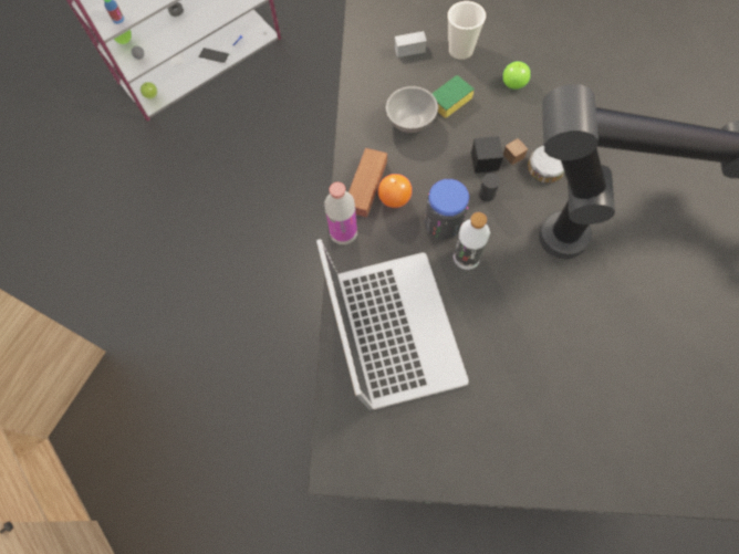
distance camera to the bowl located at (412,108): 1.43 m
depth to the block located at (514,152): 1.34 m
est. distance the bowl located at (412,108) to the block located at (514,152): 0.28 m
point (457,9) observed depth: 1.42 m
excess range of point (308,418) relative to point (389,110): 0.66 m
3D distance between point (402,315) and point (457,9): 0.78 m
